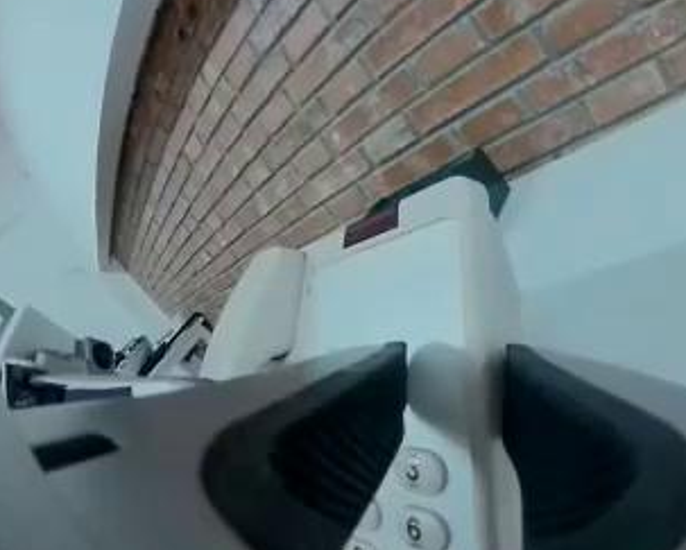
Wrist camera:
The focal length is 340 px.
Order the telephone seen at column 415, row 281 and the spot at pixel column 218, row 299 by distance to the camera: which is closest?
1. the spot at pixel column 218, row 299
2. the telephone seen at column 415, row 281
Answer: 2
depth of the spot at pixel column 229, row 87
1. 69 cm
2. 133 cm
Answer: 1
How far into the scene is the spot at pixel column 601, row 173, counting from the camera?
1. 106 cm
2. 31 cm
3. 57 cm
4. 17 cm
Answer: 2
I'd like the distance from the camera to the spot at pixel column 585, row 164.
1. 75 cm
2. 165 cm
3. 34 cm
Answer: 3
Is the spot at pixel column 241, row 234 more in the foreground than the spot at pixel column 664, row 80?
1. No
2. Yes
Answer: 1
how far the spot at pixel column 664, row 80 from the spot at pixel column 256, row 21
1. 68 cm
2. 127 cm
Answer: 1
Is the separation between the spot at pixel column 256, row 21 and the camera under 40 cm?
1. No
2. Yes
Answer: 1
